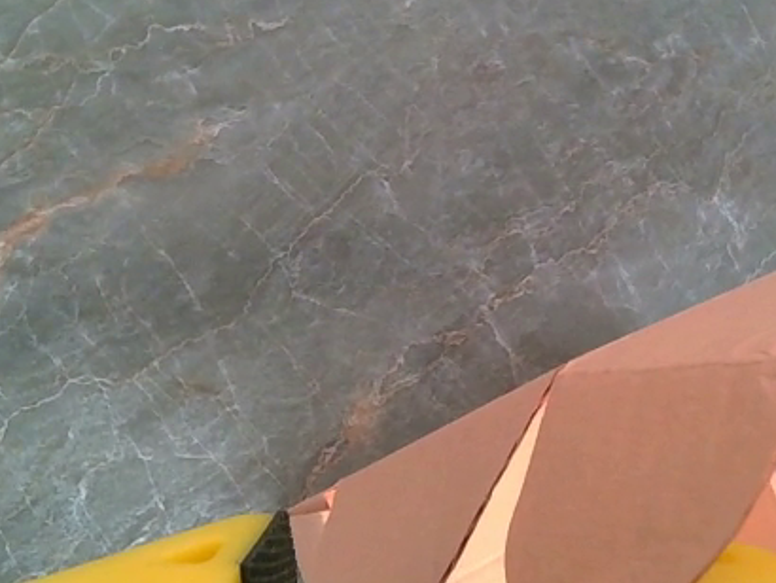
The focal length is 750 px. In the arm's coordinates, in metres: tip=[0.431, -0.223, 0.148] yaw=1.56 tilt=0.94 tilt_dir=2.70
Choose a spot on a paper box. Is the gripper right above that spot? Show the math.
Paper box: pixel (532, 532)
Going straight down, the gripper lands at: (446, 549)
Gap right in the picture ≈ 0.000 m
Gap up in the picture ≈ 0.001 m
Picture right, in the arm's axes = (cos(yaw), sin(yaw)) = (cos(1.56), sin(1.56)) = (0.011, 1.000)
Picture up, in the arm's axes = (-sin(yaw), cos(yaw)) = (-1.000, 0.011)
Move = gap right * picture right + gap up * picture up = 0.000 * (0.011, 1.000) + 0.001 * (-1.000, 0.011) = (-0.001, 0.000) m
Target = tip + move = (0.431, -0.223) + (-0.001, 0.000) = (0.430, -0.223) m
Length of the move = sqrt((-0.001)^2 + 0.000^2) = 0.001 m
Lined up (within 0.02 m)? 0.001 < 0.02, so yes
